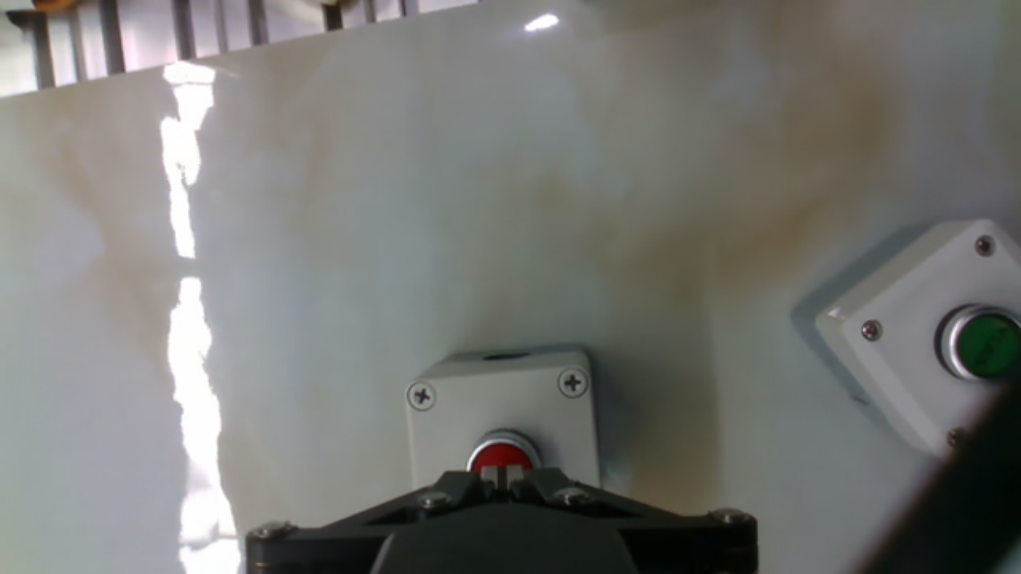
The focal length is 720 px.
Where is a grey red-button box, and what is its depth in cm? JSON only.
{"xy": [501, 418], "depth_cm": 27.6}
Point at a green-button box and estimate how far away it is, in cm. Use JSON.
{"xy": [942, 351], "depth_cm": 26.8}
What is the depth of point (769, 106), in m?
0.347
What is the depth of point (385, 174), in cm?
36.5
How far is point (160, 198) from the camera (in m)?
0.377
